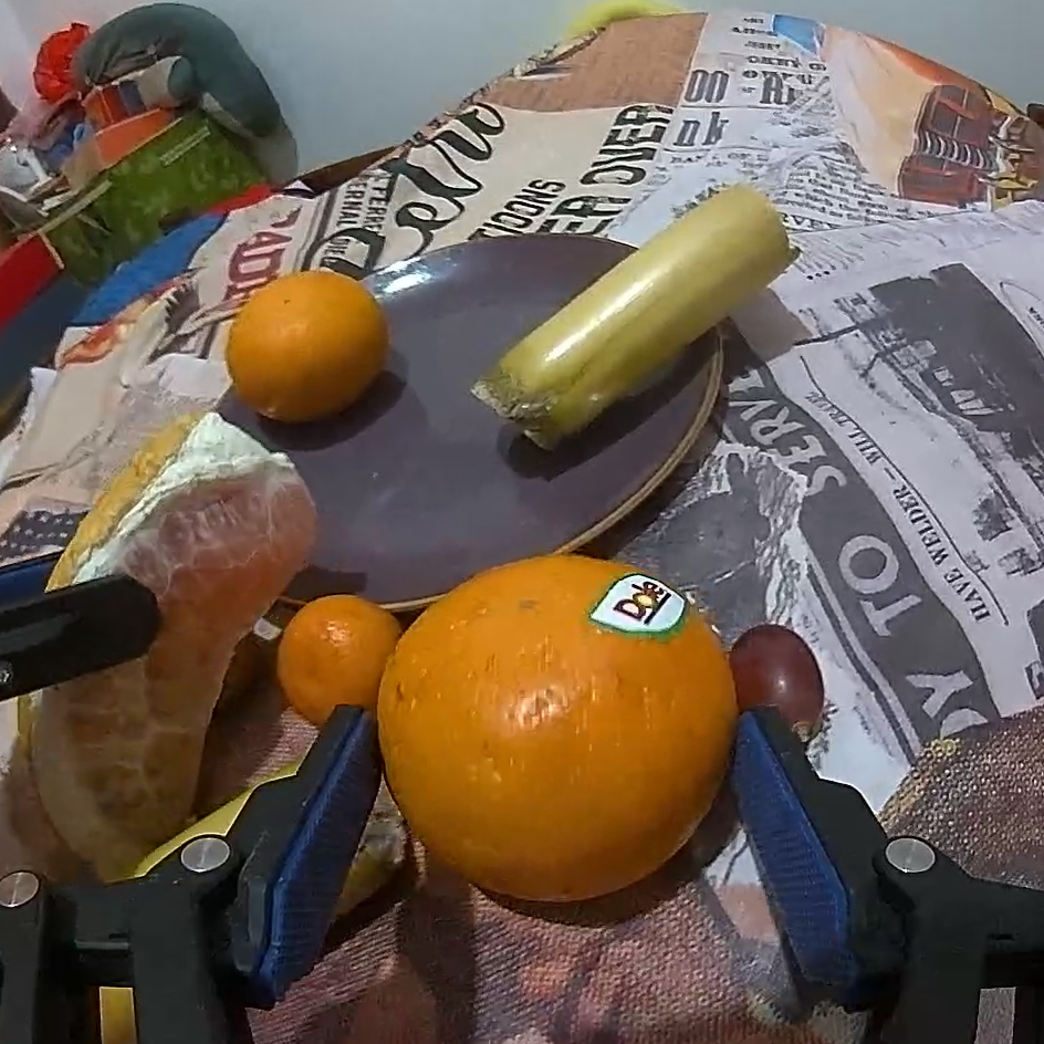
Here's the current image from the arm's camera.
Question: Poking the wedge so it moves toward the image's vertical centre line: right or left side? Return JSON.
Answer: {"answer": "left"}

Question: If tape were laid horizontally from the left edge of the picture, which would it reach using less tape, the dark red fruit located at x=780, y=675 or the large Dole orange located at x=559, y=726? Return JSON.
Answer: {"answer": "the large Dole orange"}

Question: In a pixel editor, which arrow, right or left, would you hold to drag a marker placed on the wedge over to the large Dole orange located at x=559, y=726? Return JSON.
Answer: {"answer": "right"}

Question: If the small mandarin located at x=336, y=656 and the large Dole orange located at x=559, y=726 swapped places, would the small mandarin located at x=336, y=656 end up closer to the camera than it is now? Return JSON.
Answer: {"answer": "yes"}

